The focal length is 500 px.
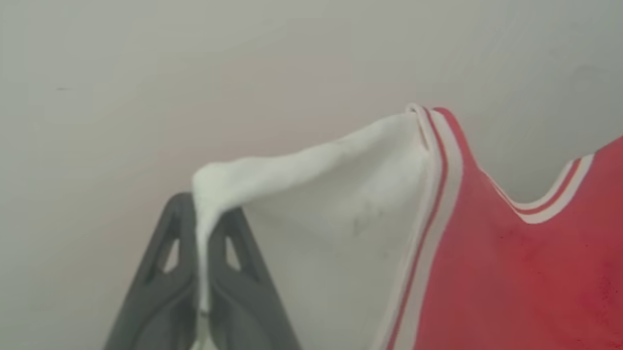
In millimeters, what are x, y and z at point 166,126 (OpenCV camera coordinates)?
(-108, -36, 356)

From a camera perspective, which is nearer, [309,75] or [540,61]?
[309,75]

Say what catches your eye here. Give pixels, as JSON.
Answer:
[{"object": "garment", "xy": [585, 300]}, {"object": "striped neckline", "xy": [536, 216]}]

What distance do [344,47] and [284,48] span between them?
0.172 feet

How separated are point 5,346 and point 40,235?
106 millimetres

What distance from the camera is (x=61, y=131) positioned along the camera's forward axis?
321 millimetres

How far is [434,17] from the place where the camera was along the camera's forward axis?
0.431m

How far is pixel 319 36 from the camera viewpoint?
0.387 metres

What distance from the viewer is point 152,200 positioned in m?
0.373

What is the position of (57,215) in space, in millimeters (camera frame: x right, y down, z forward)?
(-189, 30, 341)

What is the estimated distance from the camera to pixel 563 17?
49.8 centimetres

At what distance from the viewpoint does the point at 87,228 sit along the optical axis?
1.167 feet

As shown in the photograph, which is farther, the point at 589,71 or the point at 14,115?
the point at 589,71

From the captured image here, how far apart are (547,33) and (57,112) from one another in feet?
1.444

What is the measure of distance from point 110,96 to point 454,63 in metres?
0.297

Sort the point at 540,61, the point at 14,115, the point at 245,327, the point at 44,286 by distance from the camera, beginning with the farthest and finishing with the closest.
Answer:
the point at 540,61 > the point at 44,286 > the point at 14,115 > the point at 245,327

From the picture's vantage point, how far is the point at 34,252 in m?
0.343

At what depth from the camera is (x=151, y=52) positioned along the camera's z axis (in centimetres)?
33.0
